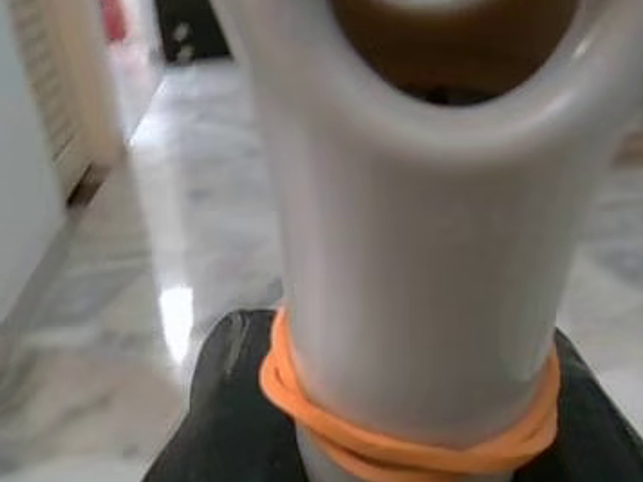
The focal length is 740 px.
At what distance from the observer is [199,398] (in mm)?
72

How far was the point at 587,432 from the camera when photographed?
67mm

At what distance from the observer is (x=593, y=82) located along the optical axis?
0.183 feet

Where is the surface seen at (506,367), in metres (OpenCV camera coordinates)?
(0.014, 0.010, 0.056)

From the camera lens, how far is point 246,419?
67mm

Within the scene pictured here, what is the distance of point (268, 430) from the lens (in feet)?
0.216

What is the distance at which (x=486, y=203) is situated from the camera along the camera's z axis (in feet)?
0.189

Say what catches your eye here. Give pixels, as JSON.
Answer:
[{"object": "pale broom handle", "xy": [405, 278]}]

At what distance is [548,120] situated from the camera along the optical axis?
0.183 feet

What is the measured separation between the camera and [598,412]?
0.069 m

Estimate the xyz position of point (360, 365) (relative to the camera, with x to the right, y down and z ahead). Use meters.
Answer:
(0.003, 0.009, 0.056)
